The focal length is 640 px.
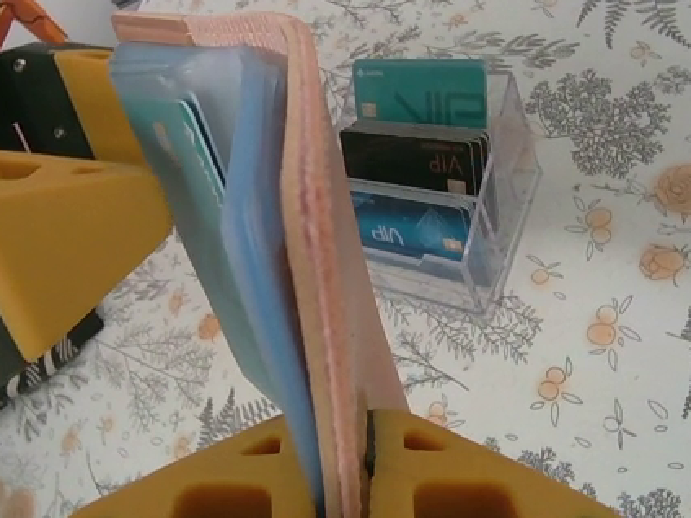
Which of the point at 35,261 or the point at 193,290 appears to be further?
the point at 193,290

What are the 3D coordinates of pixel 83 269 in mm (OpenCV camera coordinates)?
(-51, 2, 126)

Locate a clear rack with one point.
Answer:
(509, 217)

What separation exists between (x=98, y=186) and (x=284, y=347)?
0.250 feet

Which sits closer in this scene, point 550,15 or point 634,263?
point 634,263

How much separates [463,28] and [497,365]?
232mm

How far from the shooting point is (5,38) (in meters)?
0.679

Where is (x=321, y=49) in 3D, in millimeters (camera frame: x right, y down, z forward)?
(-19, -167, 500)

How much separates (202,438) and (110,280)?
1.025 ft

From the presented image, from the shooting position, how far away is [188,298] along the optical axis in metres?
0.475

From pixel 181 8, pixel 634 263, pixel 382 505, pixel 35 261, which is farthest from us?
pixel 181 8

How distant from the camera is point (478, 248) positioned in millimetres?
319

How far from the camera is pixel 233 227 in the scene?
64 millimetres

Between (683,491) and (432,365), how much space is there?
0.129 m

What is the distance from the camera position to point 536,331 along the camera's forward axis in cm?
32.8

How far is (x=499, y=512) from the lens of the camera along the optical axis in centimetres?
7.1

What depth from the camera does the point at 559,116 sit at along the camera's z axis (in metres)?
0.365

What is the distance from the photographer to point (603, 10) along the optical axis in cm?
37.4
